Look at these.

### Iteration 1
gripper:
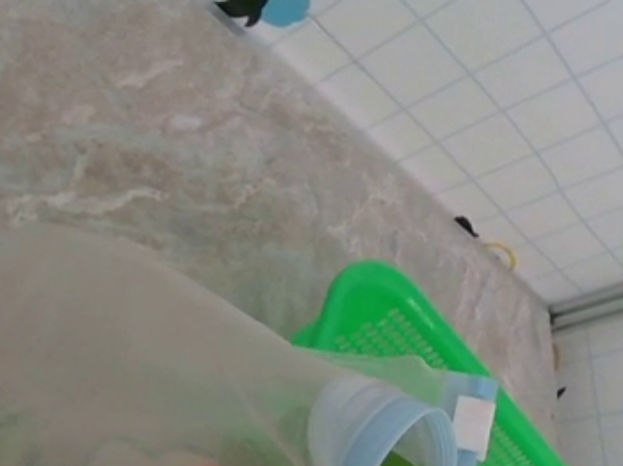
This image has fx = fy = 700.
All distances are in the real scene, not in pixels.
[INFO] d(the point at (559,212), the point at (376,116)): 10.6 in.

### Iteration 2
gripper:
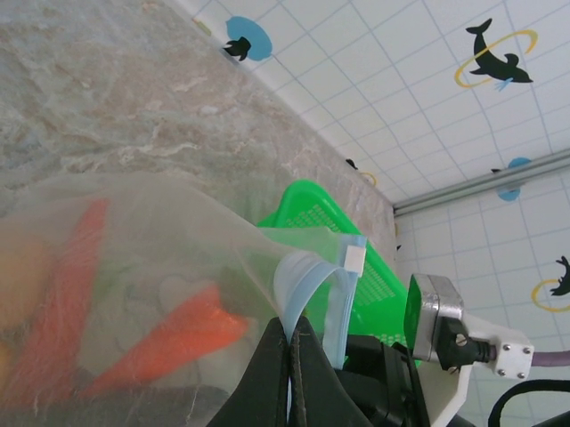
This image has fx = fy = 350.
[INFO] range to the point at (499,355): 6.8 in.
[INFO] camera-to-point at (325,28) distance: 22.2 in.

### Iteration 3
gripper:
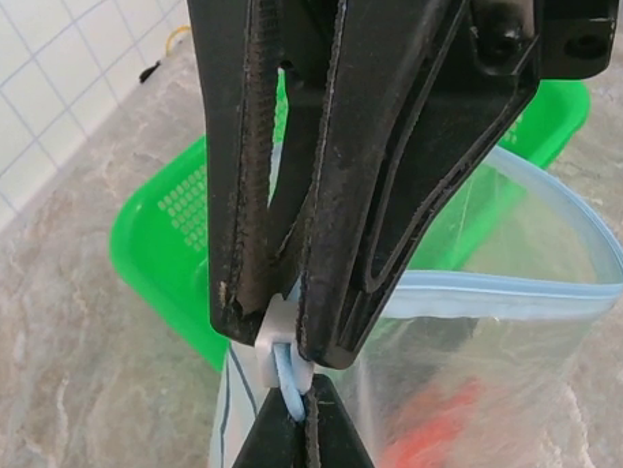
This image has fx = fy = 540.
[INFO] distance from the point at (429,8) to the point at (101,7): 29.2 in.
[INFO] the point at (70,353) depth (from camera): 19.6 in.
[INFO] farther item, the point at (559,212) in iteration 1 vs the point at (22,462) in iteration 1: The point at (559,212) in iteration 1.
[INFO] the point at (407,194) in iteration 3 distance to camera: 3.8 in.
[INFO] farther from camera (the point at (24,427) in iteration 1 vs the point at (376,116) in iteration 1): The point at (376,116) in iteration 1.
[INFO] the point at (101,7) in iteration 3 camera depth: 27.2 in.
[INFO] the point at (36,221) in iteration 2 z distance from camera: 11.3 in.
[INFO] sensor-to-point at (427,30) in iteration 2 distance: 21.9 in.
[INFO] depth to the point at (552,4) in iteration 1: 24.3 in.
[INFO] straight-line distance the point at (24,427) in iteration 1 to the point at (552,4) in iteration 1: 21.3 in.
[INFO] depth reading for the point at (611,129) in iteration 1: 28.5 in.
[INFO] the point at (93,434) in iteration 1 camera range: 11.5 in.
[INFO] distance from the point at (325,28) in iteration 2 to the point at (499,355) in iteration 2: 21.4 in.
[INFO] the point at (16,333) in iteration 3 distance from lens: 20.7 in.
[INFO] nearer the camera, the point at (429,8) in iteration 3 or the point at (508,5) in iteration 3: The point at (429,8) in iteration 3.
